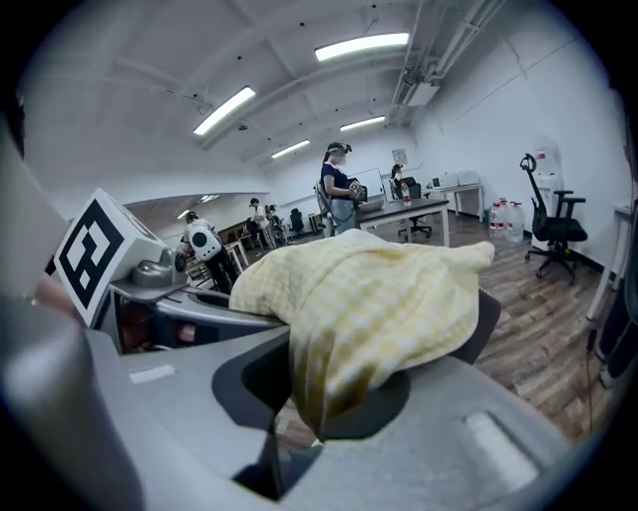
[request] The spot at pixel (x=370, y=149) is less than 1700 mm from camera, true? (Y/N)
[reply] N
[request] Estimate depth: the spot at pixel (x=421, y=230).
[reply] Around 232.3 cm.
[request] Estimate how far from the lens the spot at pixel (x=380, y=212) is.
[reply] 126.9 cm.
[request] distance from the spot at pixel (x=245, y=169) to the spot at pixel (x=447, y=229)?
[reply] roughly 532.2 cm
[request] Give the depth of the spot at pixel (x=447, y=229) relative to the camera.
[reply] About 101.0 cm.
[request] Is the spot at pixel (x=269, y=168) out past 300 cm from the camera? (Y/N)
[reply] Y
